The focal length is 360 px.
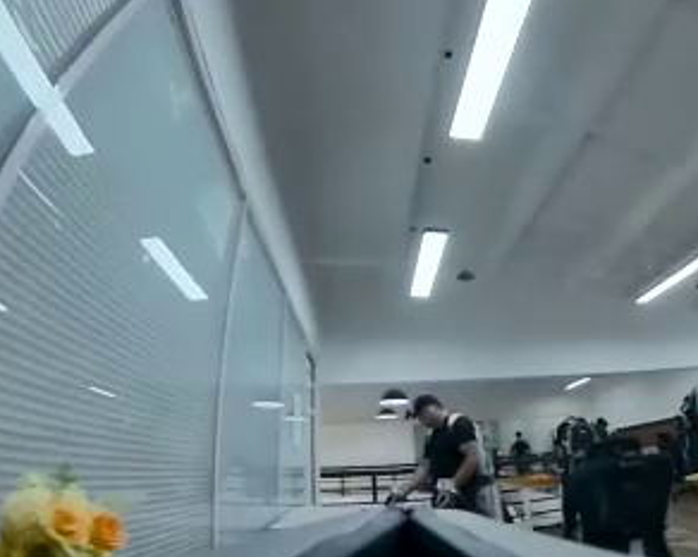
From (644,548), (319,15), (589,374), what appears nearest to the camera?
(644,548)

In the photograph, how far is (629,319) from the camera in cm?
428.4

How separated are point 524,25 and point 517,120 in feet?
2.539

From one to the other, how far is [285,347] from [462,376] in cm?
254.5

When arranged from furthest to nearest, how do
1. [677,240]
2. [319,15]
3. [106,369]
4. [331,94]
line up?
[677,240]
[331,94]
[319,15]
[106,369]

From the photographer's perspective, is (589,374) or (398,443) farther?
(398,443)

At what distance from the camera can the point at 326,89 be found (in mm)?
2403

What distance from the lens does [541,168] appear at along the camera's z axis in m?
2.912

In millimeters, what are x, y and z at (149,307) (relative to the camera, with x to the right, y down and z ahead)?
(-534, 64, 917)

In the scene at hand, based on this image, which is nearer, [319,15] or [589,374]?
[319,15]

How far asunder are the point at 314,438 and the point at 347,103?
3236 mm

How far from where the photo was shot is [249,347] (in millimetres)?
1763

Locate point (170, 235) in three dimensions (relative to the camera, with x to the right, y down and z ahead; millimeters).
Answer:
(-532, -138, 1053)

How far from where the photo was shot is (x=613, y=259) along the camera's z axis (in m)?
3.833

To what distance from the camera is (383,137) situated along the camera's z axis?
2.751 meters

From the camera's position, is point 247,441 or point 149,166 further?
point 247,441

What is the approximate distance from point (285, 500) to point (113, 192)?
219.2 centimetres

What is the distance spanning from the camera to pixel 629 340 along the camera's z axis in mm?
4151

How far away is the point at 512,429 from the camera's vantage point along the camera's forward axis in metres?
4.499

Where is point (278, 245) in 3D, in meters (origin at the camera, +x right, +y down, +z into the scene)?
(-0.459, -0.222, 2.368)

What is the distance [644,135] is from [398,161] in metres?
2.129

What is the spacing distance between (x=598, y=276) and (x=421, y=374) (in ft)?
8.881

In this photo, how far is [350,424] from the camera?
492.9cm
